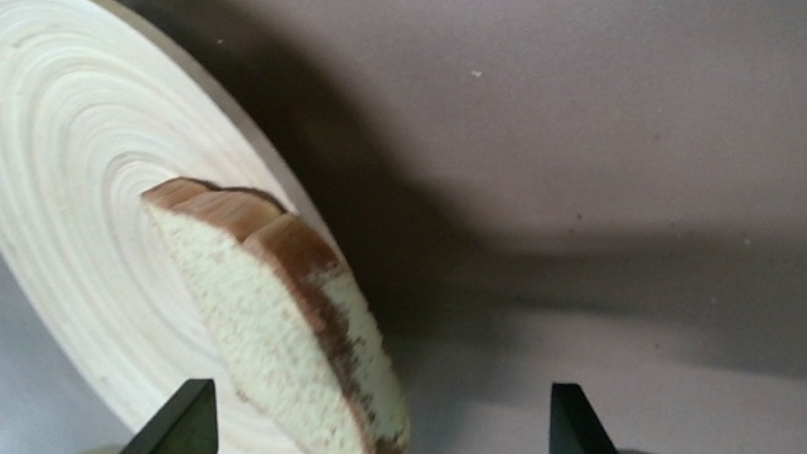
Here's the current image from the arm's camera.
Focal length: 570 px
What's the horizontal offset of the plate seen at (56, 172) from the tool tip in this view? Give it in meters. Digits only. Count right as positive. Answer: -0.191
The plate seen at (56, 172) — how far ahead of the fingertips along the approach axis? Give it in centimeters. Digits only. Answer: 15.3
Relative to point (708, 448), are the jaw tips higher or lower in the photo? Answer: higher
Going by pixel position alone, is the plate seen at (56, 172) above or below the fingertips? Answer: above
